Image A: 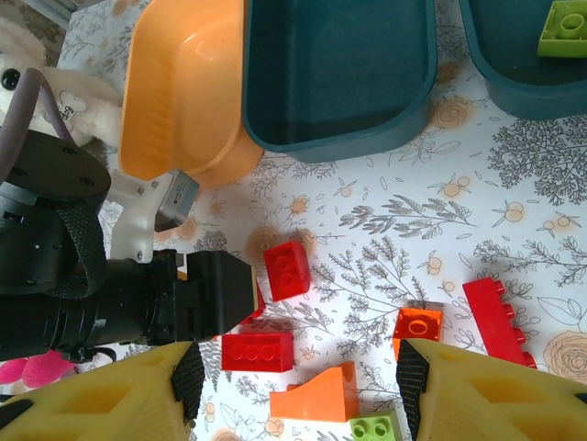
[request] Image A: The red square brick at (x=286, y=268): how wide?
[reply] around 1.4 in
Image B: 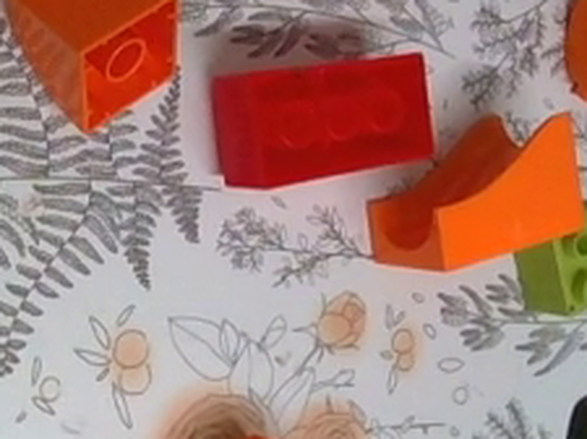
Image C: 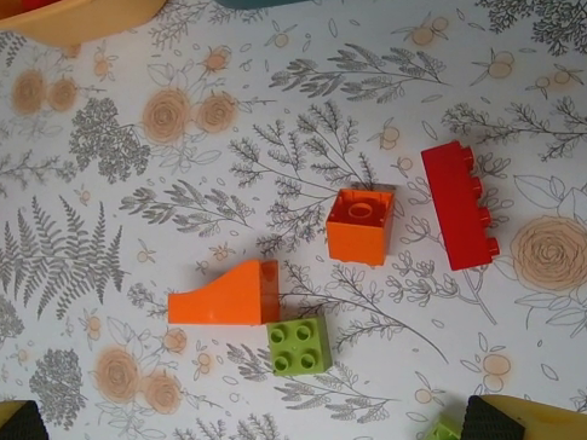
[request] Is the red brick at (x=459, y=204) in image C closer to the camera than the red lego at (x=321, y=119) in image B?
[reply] yes
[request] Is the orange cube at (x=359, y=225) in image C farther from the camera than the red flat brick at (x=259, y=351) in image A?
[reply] no
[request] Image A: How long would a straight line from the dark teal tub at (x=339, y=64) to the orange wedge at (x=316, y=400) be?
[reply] around 12.0 in
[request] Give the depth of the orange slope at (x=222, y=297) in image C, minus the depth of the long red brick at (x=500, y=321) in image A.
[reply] 2.2 in
